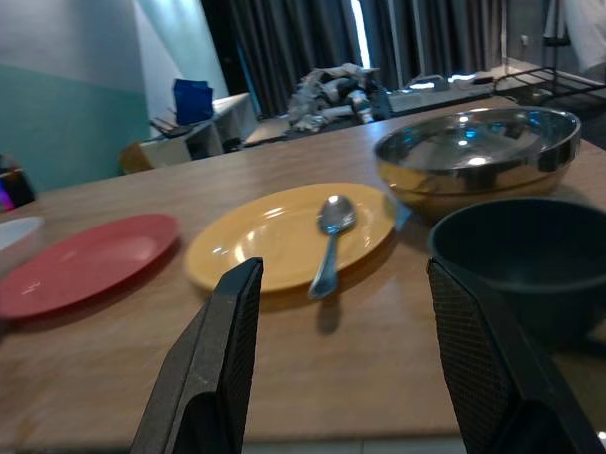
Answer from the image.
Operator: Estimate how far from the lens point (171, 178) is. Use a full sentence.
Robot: From the viewpoint of this photo, point (171, 178) is 0.817 m away.
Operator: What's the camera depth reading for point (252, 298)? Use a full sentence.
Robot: Relative to the camera, point (252, 298) sits at a depth of 0.091 m.
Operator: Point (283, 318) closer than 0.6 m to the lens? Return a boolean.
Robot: true
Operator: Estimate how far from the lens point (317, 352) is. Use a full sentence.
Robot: Relative to the camera, point (317, 352) sits at a depth of 0.262 m.
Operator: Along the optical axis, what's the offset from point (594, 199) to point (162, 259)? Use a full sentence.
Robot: Along the optical axis, point (162, 259) is offset behind point (594, 199) by 0.115 m.
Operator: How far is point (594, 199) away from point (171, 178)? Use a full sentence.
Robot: The vector from point (594, 199) to point (171, 178) has a length of 0.705 m.
